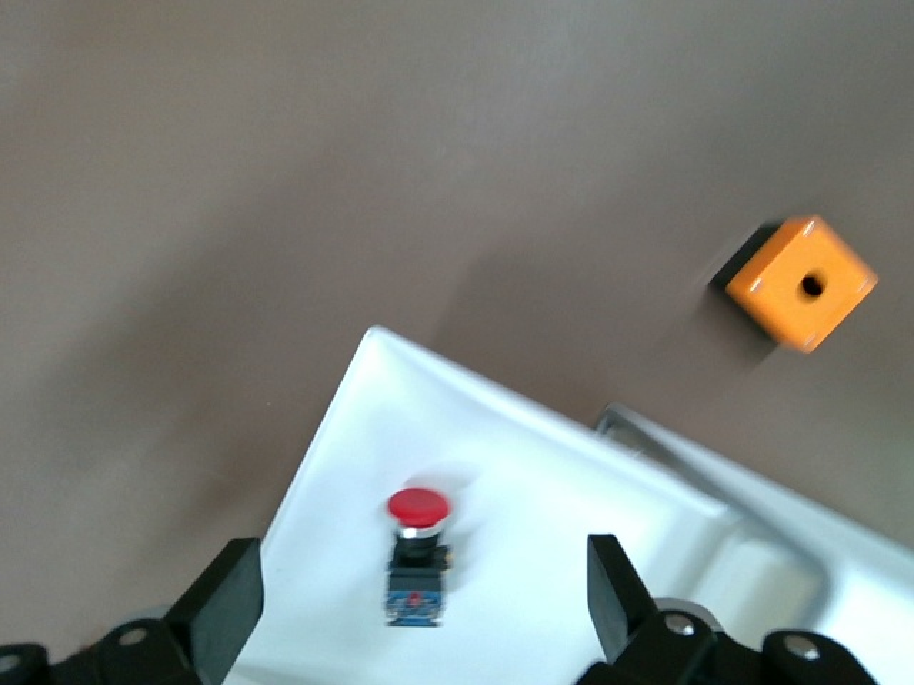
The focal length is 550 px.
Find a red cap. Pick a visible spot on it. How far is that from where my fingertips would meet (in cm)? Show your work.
Where the fingertips would meet: at (423, 545), depth ≈ 16.4 cm
Red cap: at (420, 507), depth ≈ 33.8 cm
Forward = object depth − fingertip depth = 33.8 − 16.4 = 17.4 cm
Right of the fingertips ≈ -1.3 cm
Down from the fingertips ≈ 4.0 cm
Straight-line distance = √(forward² + right² + down²) = √(17.4² + (-1.3)² + 4.0²) = 17.9 cm
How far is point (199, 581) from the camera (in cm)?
12.4
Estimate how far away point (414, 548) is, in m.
0.34
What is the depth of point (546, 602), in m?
0.38
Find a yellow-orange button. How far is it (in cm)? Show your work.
Pixel: (804, 278)
Edge pixels: (761, 324), (843, 241)
Span in the image = √((843 − 761)² + (324 − 241)²) = 117 px
Actual span ≈ 8.7 cm
Depth = focal length × actual span / span in the image = 550 × 8.7 / 117 = 40.9 cm
